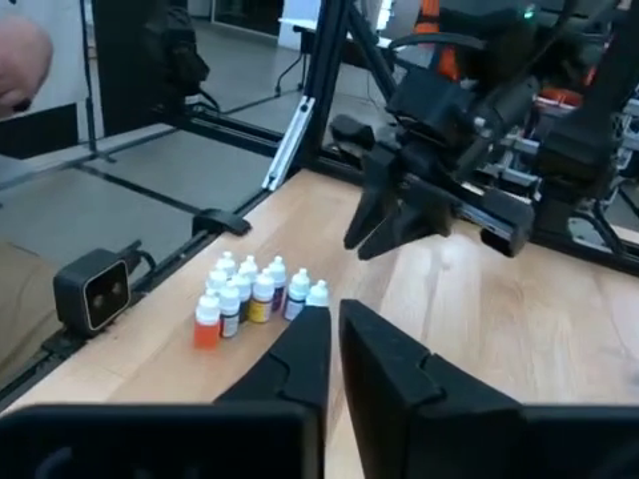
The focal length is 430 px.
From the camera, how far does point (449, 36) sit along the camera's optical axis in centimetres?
30.2

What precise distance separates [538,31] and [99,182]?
7.373ft

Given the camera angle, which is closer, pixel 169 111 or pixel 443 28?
pixel 443 28

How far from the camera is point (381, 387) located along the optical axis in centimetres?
7.3

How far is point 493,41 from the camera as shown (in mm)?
300

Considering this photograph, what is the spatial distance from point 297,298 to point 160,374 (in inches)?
4.77

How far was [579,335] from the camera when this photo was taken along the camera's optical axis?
0.445 meters

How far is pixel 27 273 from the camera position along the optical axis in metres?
0.616

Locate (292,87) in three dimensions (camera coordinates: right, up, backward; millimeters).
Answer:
(-288, 1566, -4434)

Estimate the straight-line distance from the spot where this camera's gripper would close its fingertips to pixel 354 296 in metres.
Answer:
0.315

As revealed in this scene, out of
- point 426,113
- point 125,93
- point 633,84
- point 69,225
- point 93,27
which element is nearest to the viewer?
point 426,113

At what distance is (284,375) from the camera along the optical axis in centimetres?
6.6

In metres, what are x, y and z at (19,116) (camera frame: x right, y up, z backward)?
(-1.427, 0.585, -1.951)

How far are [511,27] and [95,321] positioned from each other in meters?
0.348

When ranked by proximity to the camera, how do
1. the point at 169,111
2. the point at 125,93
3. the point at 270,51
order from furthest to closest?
1. the point at 270,51
2. the point at 125,93
3. the point at 169,111

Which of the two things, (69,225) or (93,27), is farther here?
(93,27)

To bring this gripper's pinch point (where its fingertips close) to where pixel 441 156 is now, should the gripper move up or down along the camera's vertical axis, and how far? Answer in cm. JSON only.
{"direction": "up", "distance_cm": 8.1}

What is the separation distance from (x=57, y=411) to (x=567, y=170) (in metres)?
0.642

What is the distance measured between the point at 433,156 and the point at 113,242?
1702mm

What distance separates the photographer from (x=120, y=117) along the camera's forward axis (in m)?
2.576

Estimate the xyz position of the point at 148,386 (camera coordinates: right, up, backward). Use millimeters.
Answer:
(-116, -99, -283)

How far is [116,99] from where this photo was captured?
2.497 metres

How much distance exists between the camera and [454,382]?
0.216ft

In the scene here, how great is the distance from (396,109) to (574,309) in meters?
0.332

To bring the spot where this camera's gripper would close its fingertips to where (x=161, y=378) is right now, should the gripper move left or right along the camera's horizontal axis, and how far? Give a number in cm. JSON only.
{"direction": "left", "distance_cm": 11.2}

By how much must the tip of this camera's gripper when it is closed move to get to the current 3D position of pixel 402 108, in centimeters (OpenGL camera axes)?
(5.4, 11.0, -19.5)
